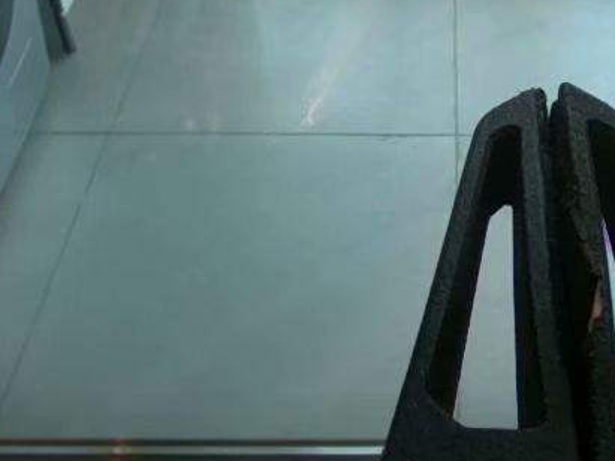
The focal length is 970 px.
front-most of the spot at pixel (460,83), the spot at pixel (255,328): The spot at pixel (255,328)
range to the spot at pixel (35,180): 1.6 m
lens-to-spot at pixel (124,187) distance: 1.6 m
